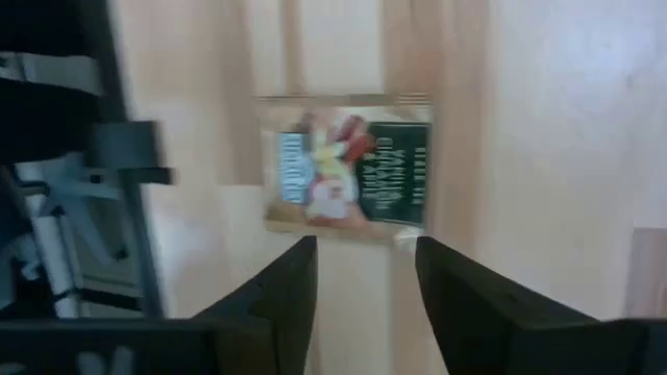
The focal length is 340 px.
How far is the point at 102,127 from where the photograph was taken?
7.20 inches

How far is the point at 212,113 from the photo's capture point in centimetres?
16.6

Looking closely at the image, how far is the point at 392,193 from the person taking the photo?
14.1cm

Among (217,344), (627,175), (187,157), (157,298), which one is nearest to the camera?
(217,344)

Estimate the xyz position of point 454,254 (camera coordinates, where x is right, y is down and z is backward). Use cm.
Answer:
(3.2, 1.8, -9.1)

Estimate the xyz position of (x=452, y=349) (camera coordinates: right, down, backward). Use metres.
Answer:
(0.029, 0.039, -0.081)

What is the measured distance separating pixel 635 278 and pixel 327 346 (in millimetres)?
132

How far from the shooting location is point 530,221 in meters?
0.129

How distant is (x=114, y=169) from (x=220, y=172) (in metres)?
0.066

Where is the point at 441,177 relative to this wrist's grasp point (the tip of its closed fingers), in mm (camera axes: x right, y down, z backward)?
(33, -23, -27)

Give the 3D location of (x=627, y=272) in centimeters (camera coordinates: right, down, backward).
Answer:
(10.7, 3.0, -12.2)

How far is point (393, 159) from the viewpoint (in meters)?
0.138

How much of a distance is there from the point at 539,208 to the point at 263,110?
122 millimetres

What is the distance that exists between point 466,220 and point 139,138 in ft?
0.552

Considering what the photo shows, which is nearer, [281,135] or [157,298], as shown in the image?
[281,135]

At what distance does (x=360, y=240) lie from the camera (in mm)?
152

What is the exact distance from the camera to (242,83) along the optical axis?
158 millimetres

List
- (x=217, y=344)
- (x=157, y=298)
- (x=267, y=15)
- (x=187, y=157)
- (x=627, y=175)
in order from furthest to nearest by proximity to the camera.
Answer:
1. (x=157, y=298)
2. (x=187, y=157)
3. (x=267, y=15)
4. (x=627, y=175)
5. (x=217, y=344)

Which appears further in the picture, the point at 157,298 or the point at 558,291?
the point at 157,298

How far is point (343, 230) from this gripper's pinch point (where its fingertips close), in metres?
0.044

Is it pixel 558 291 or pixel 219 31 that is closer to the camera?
pixel 558 291

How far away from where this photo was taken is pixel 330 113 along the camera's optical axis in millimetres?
143

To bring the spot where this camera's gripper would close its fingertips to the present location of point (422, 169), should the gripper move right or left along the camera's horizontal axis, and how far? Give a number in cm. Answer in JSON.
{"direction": "right", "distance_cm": 2.5}

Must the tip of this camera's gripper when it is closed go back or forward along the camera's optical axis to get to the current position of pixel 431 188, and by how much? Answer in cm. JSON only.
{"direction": "forward", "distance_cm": 2.9}

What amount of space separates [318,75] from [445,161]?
2.53 inches

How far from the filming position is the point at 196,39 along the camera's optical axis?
16.1 centimetres

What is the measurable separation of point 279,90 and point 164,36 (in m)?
0.069
